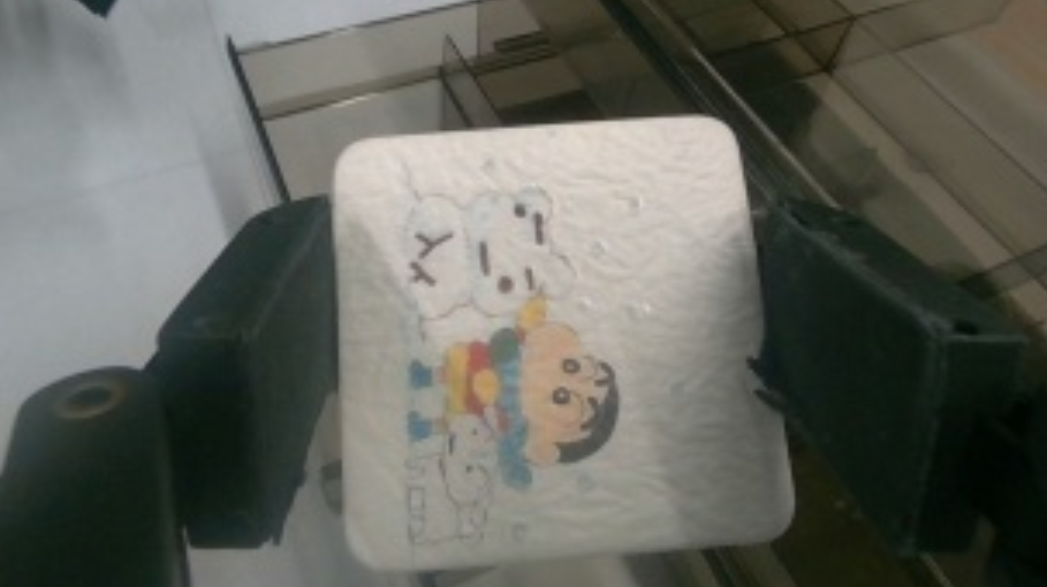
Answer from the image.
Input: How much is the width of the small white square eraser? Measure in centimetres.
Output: 5.0 centimetres
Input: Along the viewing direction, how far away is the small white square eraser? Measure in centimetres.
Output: 8.7 centimetres
